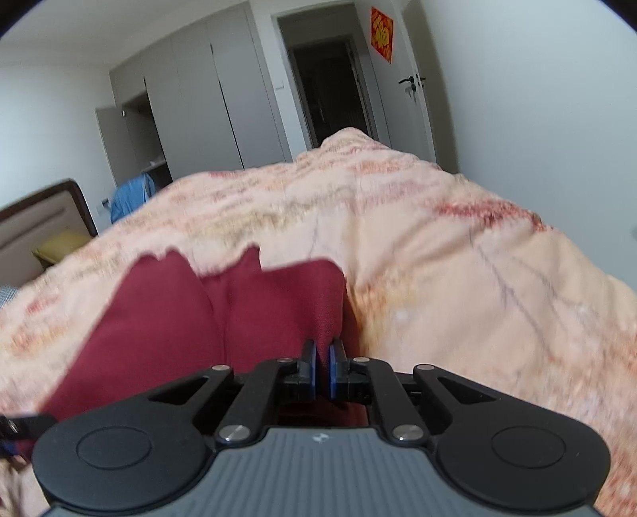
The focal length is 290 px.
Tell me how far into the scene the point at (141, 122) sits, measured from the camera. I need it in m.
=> Roughly 2.804 m
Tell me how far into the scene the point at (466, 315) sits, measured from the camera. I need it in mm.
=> Roughly 184 mm
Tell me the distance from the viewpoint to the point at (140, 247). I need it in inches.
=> Roughly 26.8 in
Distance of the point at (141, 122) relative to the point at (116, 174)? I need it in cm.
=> Roughly 91.2 cm
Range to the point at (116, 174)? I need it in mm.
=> Roughly 2429 mm
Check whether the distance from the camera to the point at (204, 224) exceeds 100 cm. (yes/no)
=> No
